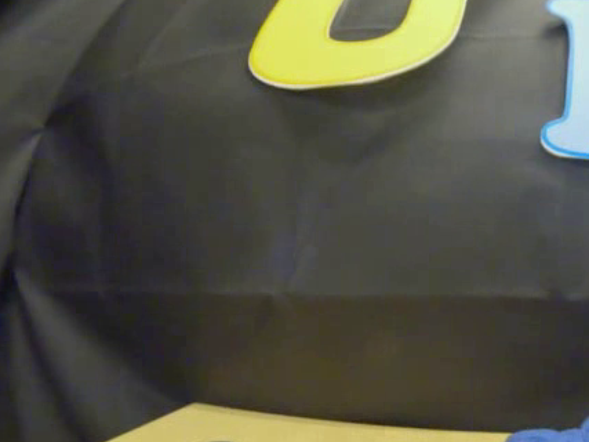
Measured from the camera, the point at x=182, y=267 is 61.0 cm away.
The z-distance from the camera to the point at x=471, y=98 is 49.6 cm.
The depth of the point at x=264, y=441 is 48.4 cm.
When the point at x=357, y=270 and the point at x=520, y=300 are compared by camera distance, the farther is the point at x=357, y=270.
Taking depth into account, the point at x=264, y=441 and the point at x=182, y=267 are 27.5 cm apart.
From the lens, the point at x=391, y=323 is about 49.3 cm away.
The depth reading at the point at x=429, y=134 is 50.6 cm.
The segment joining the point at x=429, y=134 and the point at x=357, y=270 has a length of 19.6 cm.
